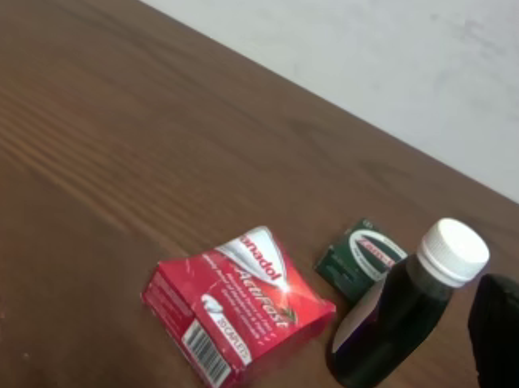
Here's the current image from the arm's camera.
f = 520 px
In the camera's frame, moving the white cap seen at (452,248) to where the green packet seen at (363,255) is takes 1.4 centimeters left, 3.0 centimeters down and 10.5 centimeters forward.
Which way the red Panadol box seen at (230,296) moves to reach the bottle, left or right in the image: right.
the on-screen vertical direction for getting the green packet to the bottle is down
